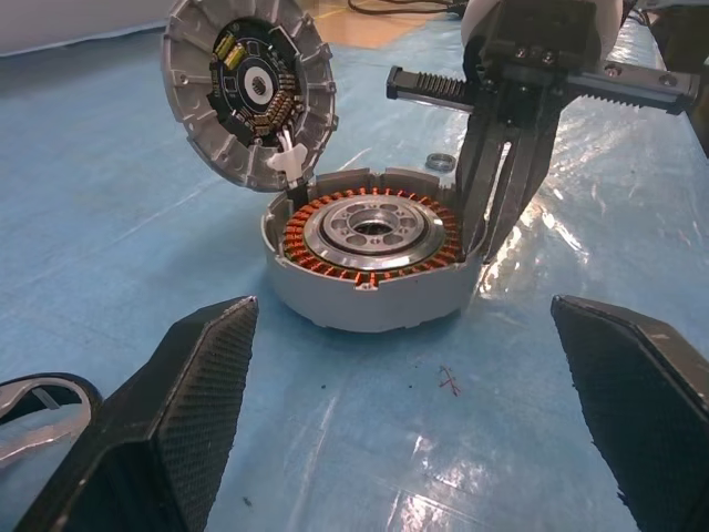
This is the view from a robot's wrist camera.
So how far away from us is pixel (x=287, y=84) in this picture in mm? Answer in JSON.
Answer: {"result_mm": 199}
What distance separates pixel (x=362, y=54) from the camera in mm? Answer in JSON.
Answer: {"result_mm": 562}
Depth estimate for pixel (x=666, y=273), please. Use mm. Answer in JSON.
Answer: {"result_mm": 223}
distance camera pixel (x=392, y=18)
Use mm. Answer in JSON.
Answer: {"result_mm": 759}
